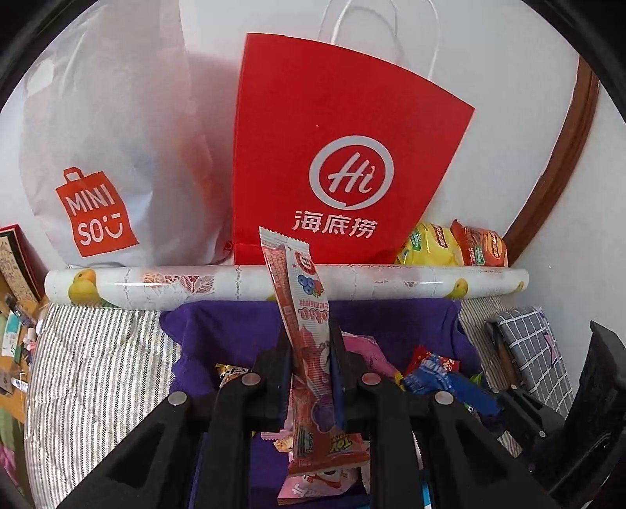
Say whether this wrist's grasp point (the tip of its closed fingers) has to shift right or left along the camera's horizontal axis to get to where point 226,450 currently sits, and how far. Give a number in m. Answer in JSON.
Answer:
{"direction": "left", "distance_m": 0.021}

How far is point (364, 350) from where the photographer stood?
198 millimetres

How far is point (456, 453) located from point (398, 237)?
279mm

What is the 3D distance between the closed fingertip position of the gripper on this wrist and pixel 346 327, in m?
0.148

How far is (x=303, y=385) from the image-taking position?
94 millimetres

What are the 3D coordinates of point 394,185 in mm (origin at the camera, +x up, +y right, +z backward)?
(90, 90, -229)

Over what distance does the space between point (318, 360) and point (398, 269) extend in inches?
8.59

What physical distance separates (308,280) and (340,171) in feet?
0.464

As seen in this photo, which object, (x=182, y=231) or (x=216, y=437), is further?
(x=182, y=231)

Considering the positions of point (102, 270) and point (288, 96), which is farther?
point (102, 270)

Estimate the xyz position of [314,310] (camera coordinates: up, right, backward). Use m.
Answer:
(-0.018, 0.003, -0.107)

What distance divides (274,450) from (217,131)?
346mm

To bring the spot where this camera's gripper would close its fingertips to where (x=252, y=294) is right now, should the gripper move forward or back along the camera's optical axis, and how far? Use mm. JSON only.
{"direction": "forward", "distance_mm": 101}

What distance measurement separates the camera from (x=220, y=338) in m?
0.227

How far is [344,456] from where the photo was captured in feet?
0.272

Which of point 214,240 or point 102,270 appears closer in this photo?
point 102,270

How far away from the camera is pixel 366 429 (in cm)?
6.6

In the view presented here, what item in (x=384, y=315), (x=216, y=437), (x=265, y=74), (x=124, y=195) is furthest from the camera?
(x=384, y=315)

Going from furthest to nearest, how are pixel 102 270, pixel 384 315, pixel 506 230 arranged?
pixel 506 230
pixel 384 315
pixel 102 270

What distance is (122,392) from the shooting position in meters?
0.166

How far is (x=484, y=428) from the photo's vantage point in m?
0.047

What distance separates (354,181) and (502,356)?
359 mm

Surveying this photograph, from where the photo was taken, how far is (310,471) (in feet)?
0.256

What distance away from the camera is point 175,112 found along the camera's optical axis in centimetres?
15.0

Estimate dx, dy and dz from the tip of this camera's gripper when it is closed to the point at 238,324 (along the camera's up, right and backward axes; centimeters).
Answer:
(-2.0, -7.2, -10.5)

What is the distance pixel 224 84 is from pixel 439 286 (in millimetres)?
376

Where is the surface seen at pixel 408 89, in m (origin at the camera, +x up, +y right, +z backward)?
(0.157, 0.086, -0.149)
